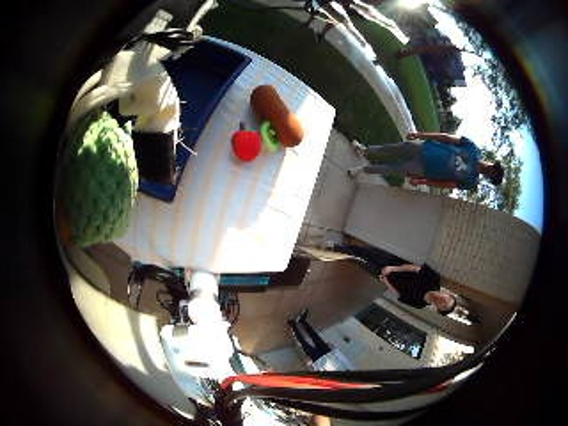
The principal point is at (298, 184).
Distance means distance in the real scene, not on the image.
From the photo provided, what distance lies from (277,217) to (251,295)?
144.0 centimetres

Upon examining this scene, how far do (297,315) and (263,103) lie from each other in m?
2.658

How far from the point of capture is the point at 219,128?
1.020 ft

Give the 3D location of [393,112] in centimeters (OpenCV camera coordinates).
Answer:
(224.1, -196.1, 231.0)

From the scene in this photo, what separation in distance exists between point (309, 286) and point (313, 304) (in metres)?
0.547

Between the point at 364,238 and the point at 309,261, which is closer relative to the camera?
the point at 309,261

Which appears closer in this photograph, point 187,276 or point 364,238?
point 187,276

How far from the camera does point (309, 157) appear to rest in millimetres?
483

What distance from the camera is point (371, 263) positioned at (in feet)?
4.355

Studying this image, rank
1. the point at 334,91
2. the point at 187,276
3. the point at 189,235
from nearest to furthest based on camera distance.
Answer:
the point at 189,235, the point at 187,276, the point at 334,91

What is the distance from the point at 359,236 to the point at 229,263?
169.9 centimetres

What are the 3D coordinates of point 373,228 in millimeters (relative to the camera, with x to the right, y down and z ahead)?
(994, 387, 1550)

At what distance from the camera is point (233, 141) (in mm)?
300

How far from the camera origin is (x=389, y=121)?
7.428 ft

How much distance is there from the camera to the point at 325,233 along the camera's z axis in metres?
1.718

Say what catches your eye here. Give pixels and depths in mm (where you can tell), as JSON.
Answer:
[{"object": "white table", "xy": [235, 208], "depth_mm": 372}, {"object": "pale block wall", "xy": [462, 238]}]

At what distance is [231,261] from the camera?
1.270ft

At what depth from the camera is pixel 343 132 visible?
5.226ft
